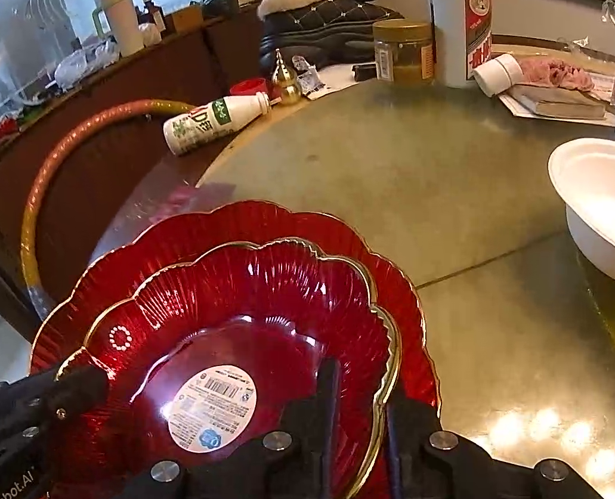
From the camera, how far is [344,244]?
0.167 metres

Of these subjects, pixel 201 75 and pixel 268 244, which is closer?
pixel 268 244

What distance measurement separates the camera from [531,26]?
1114 millimetres

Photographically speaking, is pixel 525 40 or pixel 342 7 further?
pixel 525 40

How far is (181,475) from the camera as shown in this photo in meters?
0.065

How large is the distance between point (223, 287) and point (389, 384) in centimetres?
11.8

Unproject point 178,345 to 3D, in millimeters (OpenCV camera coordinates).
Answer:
(-71, 50, 185)

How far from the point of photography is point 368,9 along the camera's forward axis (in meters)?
0.526

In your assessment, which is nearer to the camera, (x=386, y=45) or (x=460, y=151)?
(x=460, y=151)

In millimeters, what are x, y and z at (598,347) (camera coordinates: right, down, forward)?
(179, 59, 169)

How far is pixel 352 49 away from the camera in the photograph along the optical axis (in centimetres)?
54.9

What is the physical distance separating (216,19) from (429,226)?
1.258 metres

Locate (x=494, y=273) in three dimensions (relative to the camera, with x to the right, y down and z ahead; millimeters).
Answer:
(127, 16, 228)

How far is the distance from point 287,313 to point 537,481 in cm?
13.4

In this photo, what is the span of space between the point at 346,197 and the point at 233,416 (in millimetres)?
218

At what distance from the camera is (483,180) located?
29.8cm

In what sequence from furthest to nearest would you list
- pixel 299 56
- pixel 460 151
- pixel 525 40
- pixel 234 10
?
pixel 234 10
pixel 525 40
pixel 299 56
pixel 460 151

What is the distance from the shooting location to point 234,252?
0.194 m

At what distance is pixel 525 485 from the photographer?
55 millimetres

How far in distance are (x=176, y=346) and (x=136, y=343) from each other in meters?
0.024

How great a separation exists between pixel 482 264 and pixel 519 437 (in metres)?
0.125

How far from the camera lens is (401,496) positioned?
2.38 inches

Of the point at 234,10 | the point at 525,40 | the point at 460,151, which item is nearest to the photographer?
the point at 460,151
